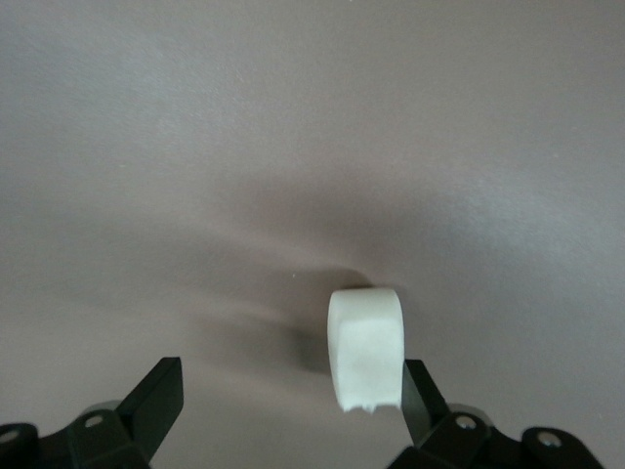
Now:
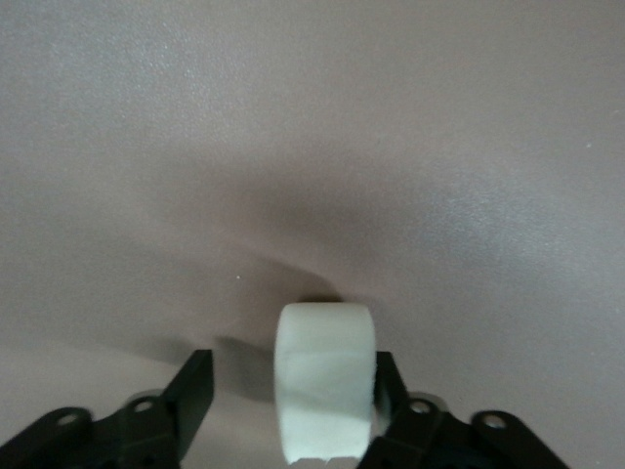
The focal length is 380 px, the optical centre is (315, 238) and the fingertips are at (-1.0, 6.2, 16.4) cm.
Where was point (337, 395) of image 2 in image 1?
[376, 358]
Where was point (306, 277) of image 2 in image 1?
[345, 270]
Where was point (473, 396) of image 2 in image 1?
[485, 361]
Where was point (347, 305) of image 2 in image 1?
[378, 290]
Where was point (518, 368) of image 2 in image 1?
[521, 337]
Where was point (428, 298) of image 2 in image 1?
[440, 283]
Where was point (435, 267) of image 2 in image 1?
[443, 258]
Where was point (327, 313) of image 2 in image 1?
[364, 297]
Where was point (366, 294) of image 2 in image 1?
[392, 281]
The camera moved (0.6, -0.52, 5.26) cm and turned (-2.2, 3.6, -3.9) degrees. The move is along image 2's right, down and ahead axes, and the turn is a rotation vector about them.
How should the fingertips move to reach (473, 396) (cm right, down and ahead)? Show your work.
Match in image 1: (485, 361)
Lens distortion: small
Corrected for the turn = (485, 361) rotated by (2.2, -3.6, 3.9) degrees = (447, 352)
Disparity in y = 352 - 396 = -44 px
Pixels from centre = 352 - 238 = 114 px
Depth = (focal length * move down - pixels from centre * move ahead) / disparity = (380 * (-0.52) - 114 * 5.26) / (-44) = (-197.6 - 599.64) / (-44) = -797.24 / (-44) = 18.1 cm
Right of the camera = (x - centre x) * depth / focal length = (473 - 315) * 18.1 / 380 = 7.5 cm
Down from the camera = (y - centre y) * depth / focal length = (396 - 238) * 18.1 / 380 = 7.5 cm
From the fingertips = (right, down, depth) - fingertips = (7.5, 7.5, 18.1) - (-1.0, 6.2, 16.4) = (8.5, 1.3, 1.7) cm
Between the fingers? no
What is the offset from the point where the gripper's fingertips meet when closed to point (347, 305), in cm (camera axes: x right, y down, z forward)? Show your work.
Match in image 1: (378, 290)
Lens distortion: small
Corrected for the turn = (378, 290) rotated by (2.2, -3.6, 3.9) degrees = (350, 278)
Disparity in y = 278 - 305 = -27 px
Pixels from centre = 278 - 238 = 40 px
Depth = (focal length * move down - pixels from centre * move ahead) / disparity = (380 * (-0.52) - 40 * 5.26) / (-27) = (-197.6 - 210.4) / (-27) = -408 / (-27) = 15.1 cm
Right of the camera = (x - centre x) * depth / focal length = (347 - 315) * 15.1 / 380 = 1.3 cm
Down from the camera = (y - centre y) * depth / focal length = (305 - 238) * 15.1 / 380 = 2.7 cm
From the fingertips = (right, down, depth) - fingertips = (1.3, 2.7, 15.1) - (-1.0, 6.2, 16.4) = (2.3, -3.5, -1.3) cm
Between the fingers? no
